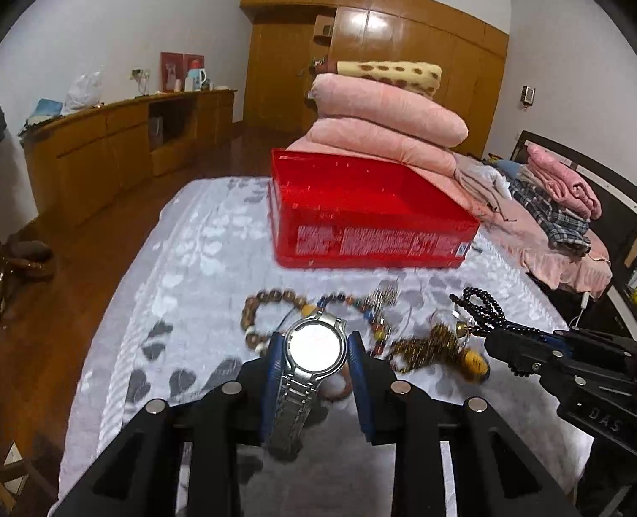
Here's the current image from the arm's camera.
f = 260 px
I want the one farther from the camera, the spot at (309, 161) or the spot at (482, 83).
the spot at (482, 83)
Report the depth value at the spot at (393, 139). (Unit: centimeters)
about 91.4 cm
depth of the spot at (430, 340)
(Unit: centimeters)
about 19.7 cm
